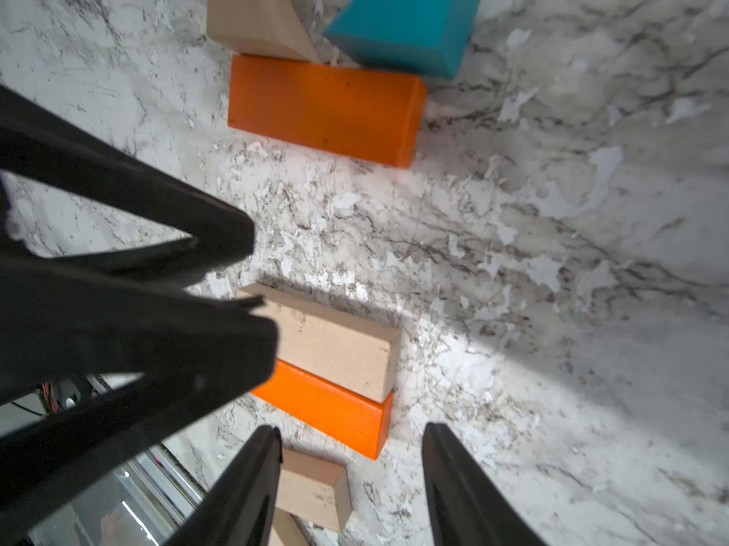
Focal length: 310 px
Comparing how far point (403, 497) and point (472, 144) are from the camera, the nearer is point (472, 144).
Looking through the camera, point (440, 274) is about 0.13m away.
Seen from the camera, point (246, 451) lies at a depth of 0.08m.
